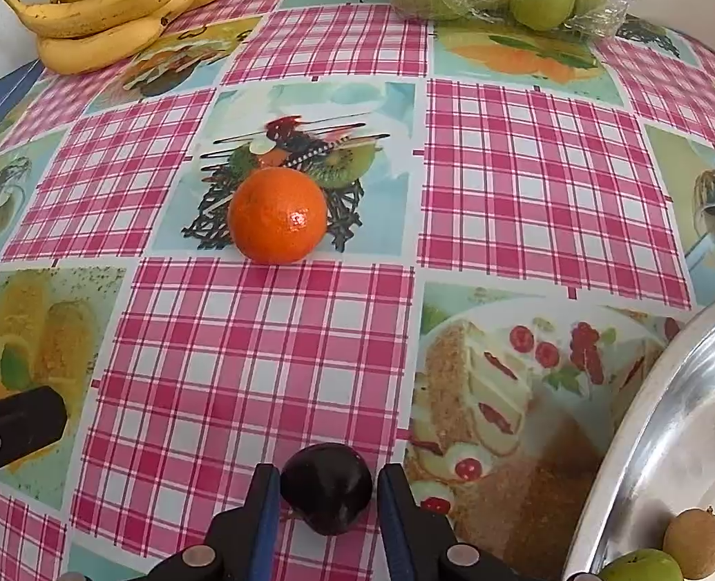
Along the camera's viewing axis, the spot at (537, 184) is 17.4 cm out.
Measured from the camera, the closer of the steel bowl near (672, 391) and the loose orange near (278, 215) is the steel bowl.
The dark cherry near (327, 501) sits 10.6 cm from the camera.
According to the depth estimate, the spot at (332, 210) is 17.8 cm from the camera.
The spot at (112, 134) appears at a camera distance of 23.3 cm.
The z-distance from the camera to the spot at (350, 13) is 27.5 cm.
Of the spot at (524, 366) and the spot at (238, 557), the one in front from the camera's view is the spot at (238, 557).
